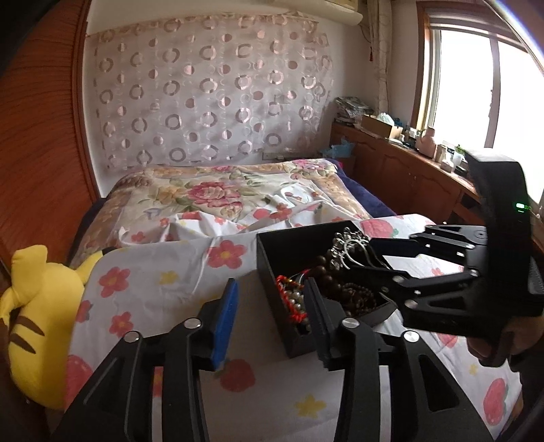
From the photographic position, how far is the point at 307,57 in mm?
1465

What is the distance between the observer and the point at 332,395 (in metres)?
0.14

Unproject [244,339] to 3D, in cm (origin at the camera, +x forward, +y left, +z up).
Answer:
(19.1, 2.7, -10.9)

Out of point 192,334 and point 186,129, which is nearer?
point 192,334

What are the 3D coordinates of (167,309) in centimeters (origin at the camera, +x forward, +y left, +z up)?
(20.8, 12.0, -9.0)

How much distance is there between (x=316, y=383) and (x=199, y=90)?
6.555ft

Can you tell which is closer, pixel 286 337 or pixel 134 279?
pixel 286 337

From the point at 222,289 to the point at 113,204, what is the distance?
936mm

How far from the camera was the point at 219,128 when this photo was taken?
67.86 inches

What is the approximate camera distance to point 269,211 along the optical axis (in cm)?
87.2

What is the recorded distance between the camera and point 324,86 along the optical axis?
66.75 inches

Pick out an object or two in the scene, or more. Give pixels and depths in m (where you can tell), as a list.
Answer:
- yellow plush toy [37, 306]
- floral quilt [221, 197]: 0.966 m
- comb [346, 245]

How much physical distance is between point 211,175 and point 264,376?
116.0 cm

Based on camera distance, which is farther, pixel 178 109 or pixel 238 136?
pixel 238 136

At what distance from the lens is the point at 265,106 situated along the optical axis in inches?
67.57

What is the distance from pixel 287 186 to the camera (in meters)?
1.08

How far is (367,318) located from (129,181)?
4.170ft

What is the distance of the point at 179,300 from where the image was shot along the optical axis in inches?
8.65
